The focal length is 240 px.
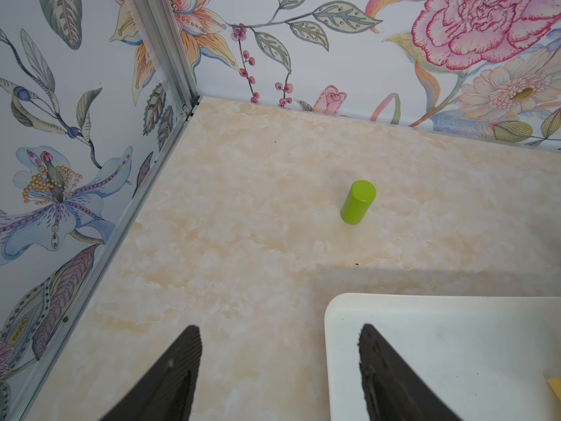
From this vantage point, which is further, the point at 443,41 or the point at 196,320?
the point at 443,41

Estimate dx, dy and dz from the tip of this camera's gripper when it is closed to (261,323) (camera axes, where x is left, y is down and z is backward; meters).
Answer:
(0.022, 0.069, -0.167)

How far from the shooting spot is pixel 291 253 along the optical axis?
29.9 centimetres

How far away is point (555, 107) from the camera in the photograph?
353mm

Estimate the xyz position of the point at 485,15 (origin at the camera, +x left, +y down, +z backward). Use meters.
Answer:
(-0.253, -0.226, -0.285)

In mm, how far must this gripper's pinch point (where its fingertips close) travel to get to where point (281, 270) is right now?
195

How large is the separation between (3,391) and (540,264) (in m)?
0.636

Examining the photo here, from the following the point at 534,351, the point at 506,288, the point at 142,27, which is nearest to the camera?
the point at 534,351

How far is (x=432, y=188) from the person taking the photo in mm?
347

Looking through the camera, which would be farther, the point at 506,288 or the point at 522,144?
the point at 522,144

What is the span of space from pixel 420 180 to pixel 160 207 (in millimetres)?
381

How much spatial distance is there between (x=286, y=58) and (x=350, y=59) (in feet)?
0.334

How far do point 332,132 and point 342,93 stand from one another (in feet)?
0.235

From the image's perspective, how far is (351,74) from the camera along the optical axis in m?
0.379

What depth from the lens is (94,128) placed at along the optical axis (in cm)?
30.6

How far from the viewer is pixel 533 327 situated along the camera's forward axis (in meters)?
0.259

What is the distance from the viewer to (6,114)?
0.717 feet

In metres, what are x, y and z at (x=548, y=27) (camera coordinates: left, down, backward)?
(-0.328, -0.209, -0.282)

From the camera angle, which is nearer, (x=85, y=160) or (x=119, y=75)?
(x=85, y=160)

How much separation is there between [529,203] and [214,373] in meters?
0.463

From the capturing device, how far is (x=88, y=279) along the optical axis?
0.339 meters

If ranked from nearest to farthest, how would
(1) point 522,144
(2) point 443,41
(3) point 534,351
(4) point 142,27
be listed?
1. (3) point 534,351
2. (2) point 443,41
3. (4) point 142,27
4. (1) point 522,144

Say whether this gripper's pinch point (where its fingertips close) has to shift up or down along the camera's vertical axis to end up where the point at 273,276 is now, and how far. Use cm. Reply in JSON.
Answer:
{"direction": "down", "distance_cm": 2.6}

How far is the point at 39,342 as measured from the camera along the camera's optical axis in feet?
0.945

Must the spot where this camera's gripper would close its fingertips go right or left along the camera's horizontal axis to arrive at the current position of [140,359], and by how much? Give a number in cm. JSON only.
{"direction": "left", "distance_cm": 14.6}

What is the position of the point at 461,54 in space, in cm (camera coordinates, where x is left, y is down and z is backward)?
(-25.4, -20.5, -32.4)

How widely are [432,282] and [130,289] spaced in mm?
359
